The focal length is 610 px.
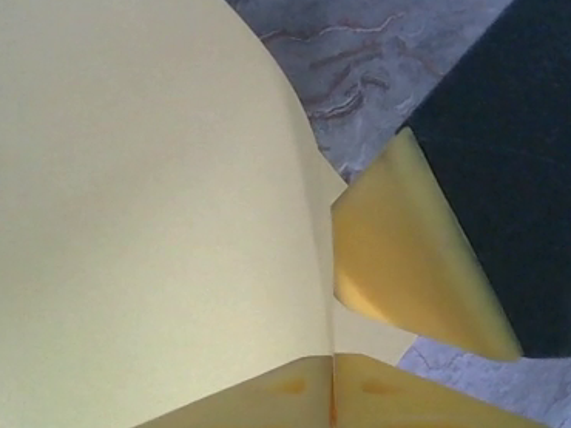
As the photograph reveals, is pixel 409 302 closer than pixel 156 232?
Yes

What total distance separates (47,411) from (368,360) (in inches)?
2.82

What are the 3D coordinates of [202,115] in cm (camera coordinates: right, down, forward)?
(-1.9, -2.3, 13.9)

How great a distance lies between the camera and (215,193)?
139mm

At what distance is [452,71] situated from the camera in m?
0.08

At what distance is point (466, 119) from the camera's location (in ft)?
0.25

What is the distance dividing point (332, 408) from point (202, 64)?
0.09m

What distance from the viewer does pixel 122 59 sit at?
133 millimetres

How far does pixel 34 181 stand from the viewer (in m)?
0.13

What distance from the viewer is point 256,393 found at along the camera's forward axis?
8.0cm

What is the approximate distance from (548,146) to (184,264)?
0.09m

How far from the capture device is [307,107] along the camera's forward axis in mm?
150

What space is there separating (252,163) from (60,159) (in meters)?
0.04

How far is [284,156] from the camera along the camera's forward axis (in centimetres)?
14.6

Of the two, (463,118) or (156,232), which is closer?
(463,118)

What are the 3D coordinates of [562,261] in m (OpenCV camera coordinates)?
(0.036, 0.006, 0.077)

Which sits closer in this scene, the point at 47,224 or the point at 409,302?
the point at 409,302

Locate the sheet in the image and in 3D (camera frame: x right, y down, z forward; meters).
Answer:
(20, 175), at (-0.053, -0.008, 0.125)
